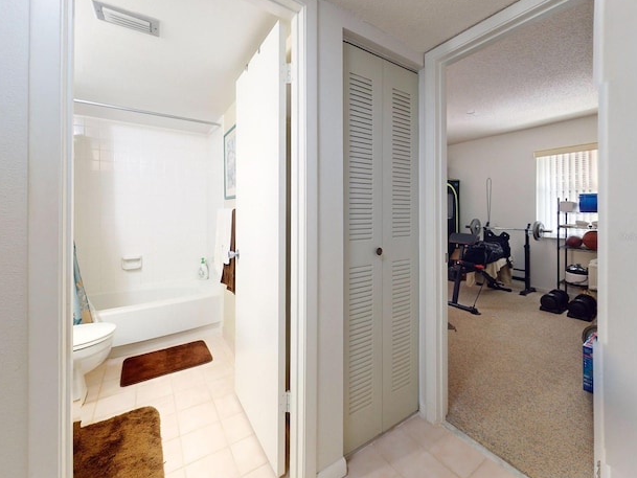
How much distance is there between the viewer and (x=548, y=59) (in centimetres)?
218

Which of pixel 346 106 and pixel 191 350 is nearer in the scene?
pixel 346 106

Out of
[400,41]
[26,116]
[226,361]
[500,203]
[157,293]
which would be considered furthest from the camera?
[500,203]

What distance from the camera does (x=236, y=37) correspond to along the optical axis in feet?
5.30

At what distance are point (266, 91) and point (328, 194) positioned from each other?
614 millimetres

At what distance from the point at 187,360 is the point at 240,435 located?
102 cm

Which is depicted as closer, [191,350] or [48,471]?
[48,471]

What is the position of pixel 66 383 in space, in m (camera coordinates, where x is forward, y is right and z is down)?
(0.87, -0.74, 0.42)

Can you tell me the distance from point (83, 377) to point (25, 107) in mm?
1916

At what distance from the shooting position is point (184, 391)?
6.63ft

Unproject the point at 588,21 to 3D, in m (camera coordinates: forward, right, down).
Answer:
(1.76, 1.69, -1.37)

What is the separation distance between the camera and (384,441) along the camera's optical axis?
156 cm

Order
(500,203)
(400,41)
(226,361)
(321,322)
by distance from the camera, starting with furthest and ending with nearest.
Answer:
(500,203) → (226,361) → (400,41) → (321,322)

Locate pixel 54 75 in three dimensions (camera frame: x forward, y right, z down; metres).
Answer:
(0.81, -0.73, -0.45)

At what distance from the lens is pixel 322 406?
131 centimetres

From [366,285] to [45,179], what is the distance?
1.28 metres

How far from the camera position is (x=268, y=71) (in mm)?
1390

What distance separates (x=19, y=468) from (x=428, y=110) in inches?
84.1

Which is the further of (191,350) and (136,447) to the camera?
(191,350)

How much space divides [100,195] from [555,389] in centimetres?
417

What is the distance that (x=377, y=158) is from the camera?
1510 millimetres

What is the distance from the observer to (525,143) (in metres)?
4.14

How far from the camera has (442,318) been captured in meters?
1.68
